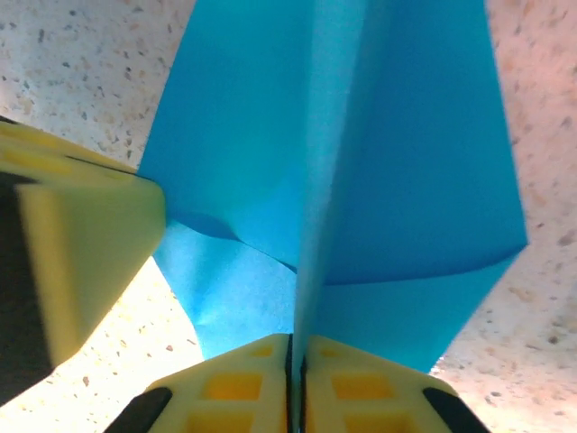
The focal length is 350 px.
- Estimate, in the real 3D scene, the distance from the plane at 397,180 to the spot at 169,95. In centimeters, please.
- My estimate is 6.8cm.
- Estimate the real-world distance between the spot at 215,111 and the spot at 152,64. In centimeters, please.
- approx 2.6cm
- Tell me the distance between the camera and the plane at 397,180. In centimeters, please.
- Estimated at 9.1cm.
- How far back from the lens is the spot at 387,61 (centimeters)?
- 8.5cm.
- What's the distance from my viewpoint to the spot at 311,129 (centimeters)?
- It's 9.3cm away.
